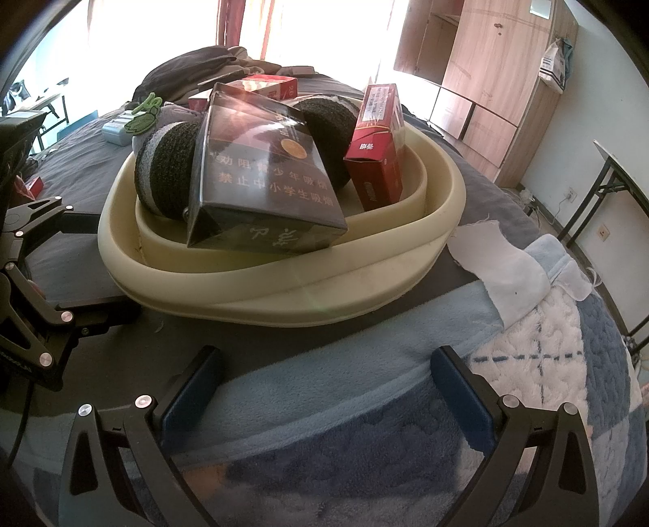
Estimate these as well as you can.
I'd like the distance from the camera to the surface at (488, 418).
Somewhere near 6.0 centimeters.
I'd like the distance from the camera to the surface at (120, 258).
Somewhere near 8.3 centimeters.
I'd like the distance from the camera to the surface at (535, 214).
Somewhere near 131.0 centimeters.
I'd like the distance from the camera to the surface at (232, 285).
Somewhere near 8.3 centimeters.
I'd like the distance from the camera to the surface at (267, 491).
Somewhere near 8.1 centimeters.
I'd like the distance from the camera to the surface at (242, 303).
Somewhere near 8.3 centimeters.
